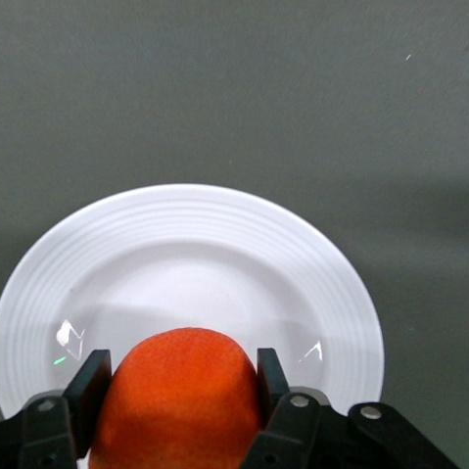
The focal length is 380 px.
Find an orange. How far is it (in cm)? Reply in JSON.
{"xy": [180, 408], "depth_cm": 11.8}
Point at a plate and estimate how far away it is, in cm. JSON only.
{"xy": [145, 261], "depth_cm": 21.8}
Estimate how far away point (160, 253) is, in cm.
21.5
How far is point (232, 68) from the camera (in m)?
0.21
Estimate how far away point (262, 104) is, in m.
0.21
